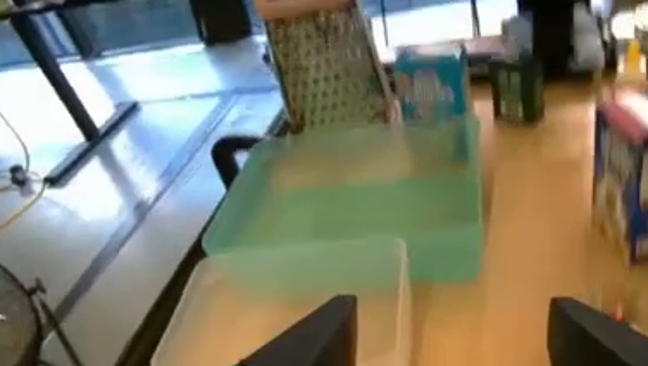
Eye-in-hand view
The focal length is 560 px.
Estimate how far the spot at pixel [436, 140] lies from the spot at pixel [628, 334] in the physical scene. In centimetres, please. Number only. 53
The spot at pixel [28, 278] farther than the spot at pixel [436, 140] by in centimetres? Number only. 166
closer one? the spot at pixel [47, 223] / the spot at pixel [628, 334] spot at pixel [628, 334]
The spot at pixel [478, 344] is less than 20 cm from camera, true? no
